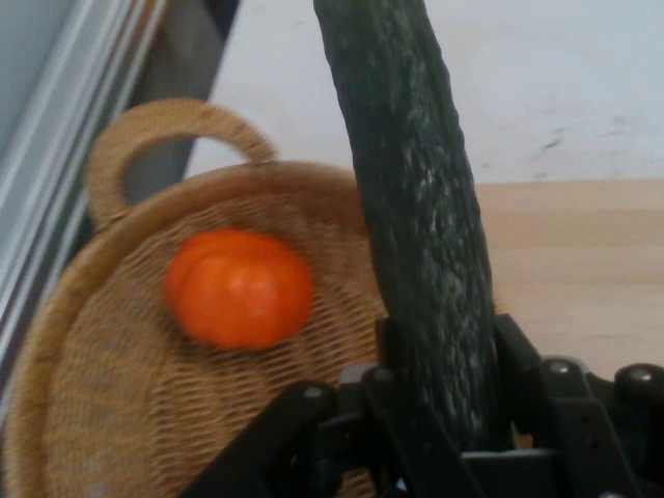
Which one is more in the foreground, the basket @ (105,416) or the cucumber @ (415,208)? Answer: the cucumber
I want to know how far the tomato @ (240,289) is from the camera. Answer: about 31.8 cm
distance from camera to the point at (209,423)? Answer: about 36.6 cm
